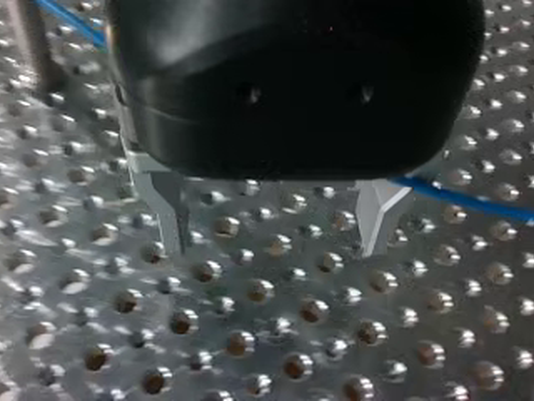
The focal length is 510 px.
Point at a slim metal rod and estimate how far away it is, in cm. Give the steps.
Pixel: (40, 69)
Edges: (20, 48), (47, 38)
Apparent size = sqrt((47 - 20)**2 + (48 - 38)**2) = 29 px
Real size ~ 1.1 cm
Depth = focal length * real size / apparent size = 510 * 1.1 / 29 = 19.3 cm
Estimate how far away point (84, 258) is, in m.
0.177
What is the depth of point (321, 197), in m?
0.200
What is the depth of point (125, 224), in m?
0.186
